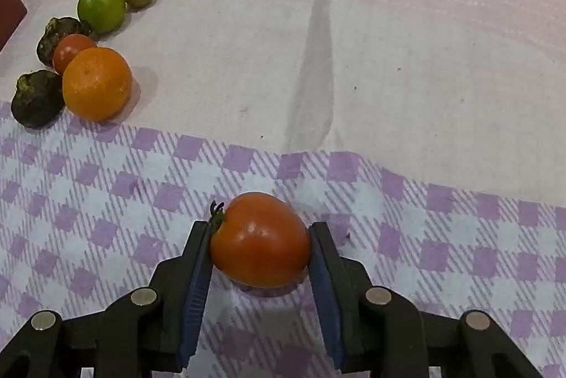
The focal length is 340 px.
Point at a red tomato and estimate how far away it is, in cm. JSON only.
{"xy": [259, 246], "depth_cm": 10.0}
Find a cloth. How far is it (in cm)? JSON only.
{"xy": [493, 134], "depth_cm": 14.5}
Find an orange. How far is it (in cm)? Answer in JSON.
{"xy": [96, 81], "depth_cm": 15.8}
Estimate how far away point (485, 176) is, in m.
0.135
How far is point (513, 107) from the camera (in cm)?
15.1
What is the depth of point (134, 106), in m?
0.181
